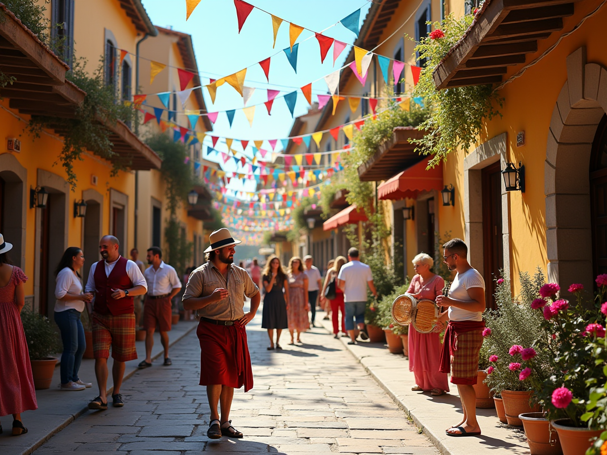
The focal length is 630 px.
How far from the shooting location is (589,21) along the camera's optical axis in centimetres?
550

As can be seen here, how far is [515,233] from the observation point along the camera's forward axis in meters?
7.63

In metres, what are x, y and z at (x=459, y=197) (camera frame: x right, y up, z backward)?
(2.47, 0.47, -10.03)

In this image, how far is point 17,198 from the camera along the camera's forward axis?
9034 mm

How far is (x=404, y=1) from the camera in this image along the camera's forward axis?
1326cm

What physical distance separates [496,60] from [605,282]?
133 inches

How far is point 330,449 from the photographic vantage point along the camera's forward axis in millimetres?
5325

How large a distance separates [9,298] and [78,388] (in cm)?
240

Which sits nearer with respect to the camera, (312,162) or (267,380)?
(267,380)

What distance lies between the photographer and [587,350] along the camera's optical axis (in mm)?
4275

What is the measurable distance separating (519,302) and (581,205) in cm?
117

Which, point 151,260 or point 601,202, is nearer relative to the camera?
point 601,202

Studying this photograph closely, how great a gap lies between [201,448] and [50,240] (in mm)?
7015

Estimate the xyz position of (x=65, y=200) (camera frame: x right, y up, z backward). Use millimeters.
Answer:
(-4202, 476, -11048)

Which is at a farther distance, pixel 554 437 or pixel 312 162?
pixel 312 162

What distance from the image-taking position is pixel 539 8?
5.58 metres

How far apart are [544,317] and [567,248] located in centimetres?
160

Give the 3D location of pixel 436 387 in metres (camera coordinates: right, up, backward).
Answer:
(1.56, -1.89, -7.46)

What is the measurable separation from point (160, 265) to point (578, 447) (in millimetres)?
7380

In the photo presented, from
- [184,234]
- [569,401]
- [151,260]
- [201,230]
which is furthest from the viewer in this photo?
[201,230]

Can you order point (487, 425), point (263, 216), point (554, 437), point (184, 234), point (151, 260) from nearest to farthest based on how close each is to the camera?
point (554, 437) < point (487, 425) < point (151, 260) < point (184, 234) < point (263, 216)

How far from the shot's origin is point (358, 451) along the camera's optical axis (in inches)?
206

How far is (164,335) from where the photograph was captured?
1017 centimetres
